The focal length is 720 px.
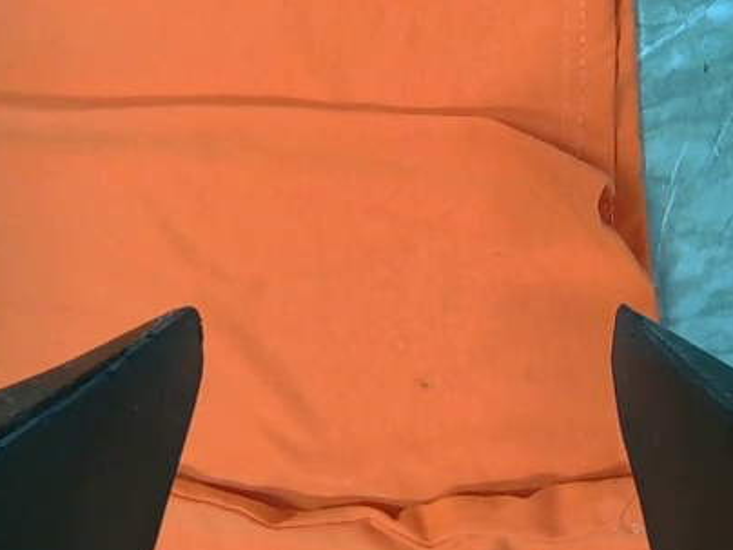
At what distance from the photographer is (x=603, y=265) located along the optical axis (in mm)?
238

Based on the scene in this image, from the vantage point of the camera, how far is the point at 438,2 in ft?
0.81

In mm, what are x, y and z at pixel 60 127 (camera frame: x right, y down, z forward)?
(-134, -65, 321)

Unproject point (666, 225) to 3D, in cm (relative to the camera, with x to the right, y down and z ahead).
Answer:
(10.1, -1.6, 23.2)

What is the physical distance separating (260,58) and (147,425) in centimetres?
18.8

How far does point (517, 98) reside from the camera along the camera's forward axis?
24.3 cm

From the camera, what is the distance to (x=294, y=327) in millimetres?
293

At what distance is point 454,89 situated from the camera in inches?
9.90

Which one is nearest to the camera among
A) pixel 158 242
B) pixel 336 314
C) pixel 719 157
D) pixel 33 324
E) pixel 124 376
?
pixel 124 376

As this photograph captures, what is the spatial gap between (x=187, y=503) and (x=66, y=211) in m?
0.14

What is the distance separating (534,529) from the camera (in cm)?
25.2

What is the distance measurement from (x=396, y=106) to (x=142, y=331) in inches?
6.13

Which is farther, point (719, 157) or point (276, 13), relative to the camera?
point (276, 13)

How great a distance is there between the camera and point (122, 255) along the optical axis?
320 millimetres

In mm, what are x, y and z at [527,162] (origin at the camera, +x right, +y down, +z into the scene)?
(55, -38, 238)

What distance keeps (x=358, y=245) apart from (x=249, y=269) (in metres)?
0.05

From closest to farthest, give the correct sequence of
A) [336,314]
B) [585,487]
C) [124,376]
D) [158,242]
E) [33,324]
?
1. [124,376]
2. [585,487]
3. [336,314]
4. [158,242]
5. [33,324]

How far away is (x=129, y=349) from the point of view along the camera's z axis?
122mm

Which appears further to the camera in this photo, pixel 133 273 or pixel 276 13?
pixel 133 273

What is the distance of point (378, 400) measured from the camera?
284 millimetres

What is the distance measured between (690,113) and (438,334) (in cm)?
11.9

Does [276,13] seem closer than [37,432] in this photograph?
No

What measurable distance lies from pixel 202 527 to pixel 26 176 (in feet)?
0.58
